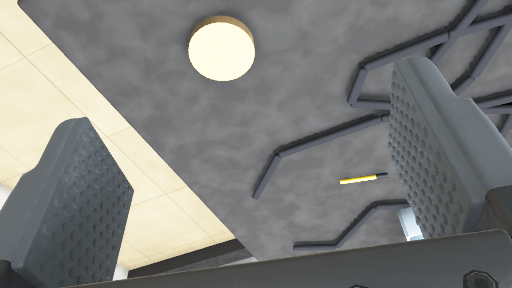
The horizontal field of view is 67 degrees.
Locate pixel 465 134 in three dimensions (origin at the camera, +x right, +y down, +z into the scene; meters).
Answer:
(0.047, -0.002, 0.087)

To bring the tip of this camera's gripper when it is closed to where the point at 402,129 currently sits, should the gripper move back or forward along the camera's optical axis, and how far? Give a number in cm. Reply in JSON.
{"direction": "back", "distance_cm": 1.8}

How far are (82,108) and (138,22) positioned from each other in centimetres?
116.0

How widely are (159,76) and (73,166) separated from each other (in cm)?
55.3

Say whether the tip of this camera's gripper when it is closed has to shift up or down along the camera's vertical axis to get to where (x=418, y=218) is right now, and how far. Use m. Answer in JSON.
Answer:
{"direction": "down", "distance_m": 0.025}

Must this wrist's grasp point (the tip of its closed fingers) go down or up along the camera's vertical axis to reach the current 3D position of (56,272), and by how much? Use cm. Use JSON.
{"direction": "down", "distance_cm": 3.5}

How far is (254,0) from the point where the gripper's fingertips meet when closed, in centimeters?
47.3

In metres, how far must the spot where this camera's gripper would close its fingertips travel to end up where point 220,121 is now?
0.586

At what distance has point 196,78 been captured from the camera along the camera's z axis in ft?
2.121

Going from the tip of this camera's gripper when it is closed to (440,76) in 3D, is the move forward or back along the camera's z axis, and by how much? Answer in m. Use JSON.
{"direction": "back", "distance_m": 0.027}

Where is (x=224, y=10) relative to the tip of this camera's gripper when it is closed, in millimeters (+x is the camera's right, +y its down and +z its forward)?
(-43, -191, 436)

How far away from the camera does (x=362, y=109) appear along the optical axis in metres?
0.708

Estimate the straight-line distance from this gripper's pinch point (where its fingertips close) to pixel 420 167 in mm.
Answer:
55

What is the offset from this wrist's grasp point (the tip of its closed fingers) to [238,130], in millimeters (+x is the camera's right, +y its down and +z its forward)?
(-30, -22, 599)

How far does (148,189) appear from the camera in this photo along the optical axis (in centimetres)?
197.1

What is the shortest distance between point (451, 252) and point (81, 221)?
0.310 ft

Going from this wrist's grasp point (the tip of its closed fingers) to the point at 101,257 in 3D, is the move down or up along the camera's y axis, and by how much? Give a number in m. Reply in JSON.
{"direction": "down", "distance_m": 0.038}

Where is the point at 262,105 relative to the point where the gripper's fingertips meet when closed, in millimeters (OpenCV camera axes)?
(15, -65, 560)

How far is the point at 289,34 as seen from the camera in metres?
0.598

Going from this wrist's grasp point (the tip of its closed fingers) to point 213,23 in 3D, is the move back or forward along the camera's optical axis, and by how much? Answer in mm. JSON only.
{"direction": "forward", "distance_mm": 426}
